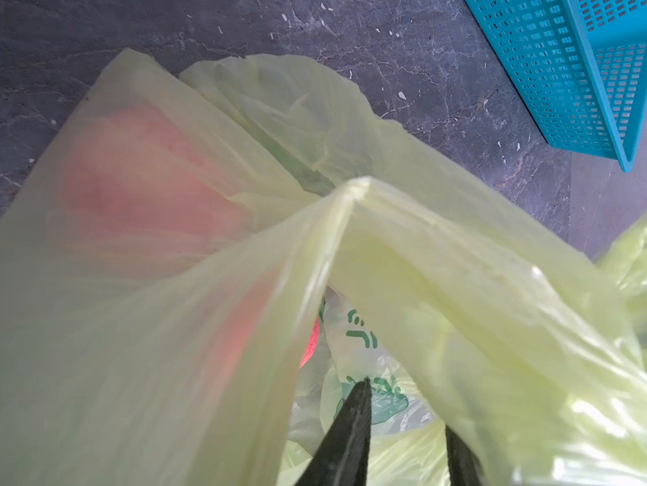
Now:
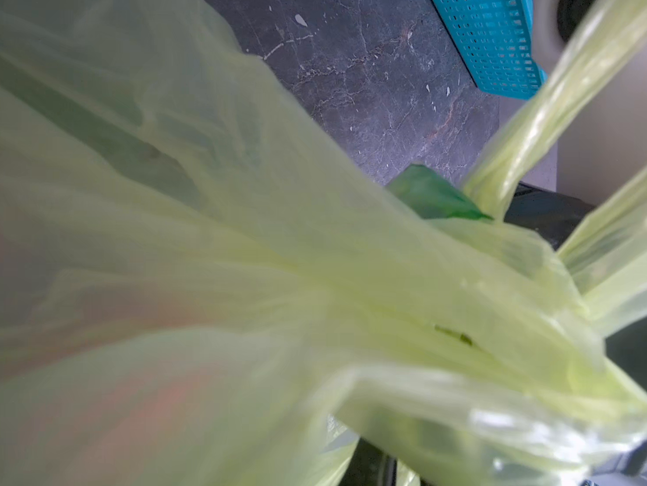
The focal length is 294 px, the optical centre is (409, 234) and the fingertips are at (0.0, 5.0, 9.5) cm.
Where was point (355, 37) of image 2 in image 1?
[440, 105]
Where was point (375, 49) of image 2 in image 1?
[456, 113]
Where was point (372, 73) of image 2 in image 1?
[451, 132]
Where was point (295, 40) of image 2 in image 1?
[396, 109]
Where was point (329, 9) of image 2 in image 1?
[423, 86]
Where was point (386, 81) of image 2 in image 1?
[463, 138]
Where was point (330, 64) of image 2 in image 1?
[419, 126]
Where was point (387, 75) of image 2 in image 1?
[463, 133]
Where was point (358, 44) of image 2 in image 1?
[443, 110]
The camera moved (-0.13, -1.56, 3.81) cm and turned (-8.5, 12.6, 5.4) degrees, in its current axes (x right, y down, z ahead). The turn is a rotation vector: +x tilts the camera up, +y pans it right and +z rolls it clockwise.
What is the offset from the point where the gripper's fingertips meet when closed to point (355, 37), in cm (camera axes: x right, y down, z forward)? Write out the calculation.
In image 1: (440, 105)
Lens distortion: small
Corrected for the turn = (440, 105) rotated by (8.5, -12.6, -5.4) degrees = (359, 48)
Disparity in y = 48 − 37 = 11 px
Pixels from centre = 48 − 234 = -186 px
Depth = (focal length × move down − pixels from centre × move ahead) ÷ disparity = (294 × (-1.56) − (-186) × 3.81) ÷ 11 = (-458.64 − (-708.66)) ÷ 11 = 250.02 ÷ 11 = 22.7 cm
Right of the camera ≈ -4.2 cm
Down from the camera ≈ -14.3 cm
From the fingertips = (right, down, depth) − fingertips = (-4.2, -14.3, 22.7) − (0.0, 5.0, 9.5) = (-4.2, -19.3, 13.2) cm
Between the fingers? no
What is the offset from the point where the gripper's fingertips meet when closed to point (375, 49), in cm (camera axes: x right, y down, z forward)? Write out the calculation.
In image 1: (456, 113)
Lens distortion: small
Corrected for the turn = (456, 113) rotated by (8.5, -12.6, -5.4) degrees = (377, 58)
Disparity in y = 58 − 49 = 9 px, too small to triangulate
Estimated depth ≈ 25.5 cm
Right of the camera ≈ -2.9 cm
Down from the camera ≈ -15.0 cm
From the fingertips = (right, down, depth) − fingertips = (-2.9, -15.0, 25.5) − (0.0, 5.0, 9.5) = (-2.9, -20.0, 16.0) cm
Between the fingers? no
